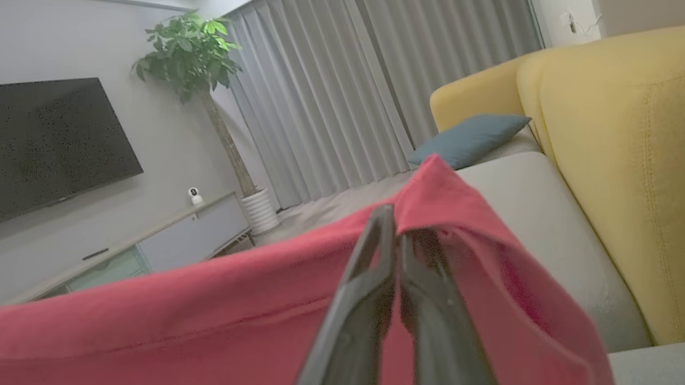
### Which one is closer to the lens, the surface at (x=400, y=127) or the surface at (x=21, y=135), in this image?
the surface at (x=21, y=135)

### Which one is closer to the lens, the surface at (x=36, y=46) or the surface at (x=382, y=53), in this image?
the surface at (x=36, y=46)

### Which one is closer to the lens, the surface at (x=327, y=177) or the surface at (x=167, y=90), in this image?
the surface at (x=167, y=90)

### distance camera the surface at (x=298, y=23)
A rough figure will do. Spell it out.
thirteen feet

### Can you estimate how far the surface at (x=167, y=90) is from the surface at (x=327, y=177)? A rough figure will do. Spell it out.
five feet

